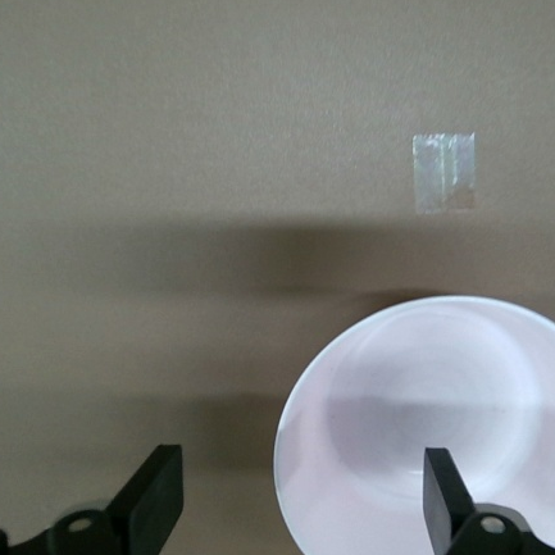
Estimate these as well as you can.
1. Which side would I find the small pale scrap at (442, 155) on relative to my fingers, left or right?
right
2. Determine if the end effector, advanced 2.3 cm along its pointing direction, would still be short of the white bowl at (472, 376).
yes
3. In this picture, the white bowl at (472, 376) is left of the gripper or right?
right
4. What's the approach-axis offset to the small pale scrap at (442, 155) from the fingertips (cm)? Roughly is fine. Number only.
4
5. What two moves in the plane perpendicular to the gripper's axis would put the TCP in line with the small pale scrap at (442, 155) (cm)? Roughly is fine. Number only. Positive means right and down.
5, -11
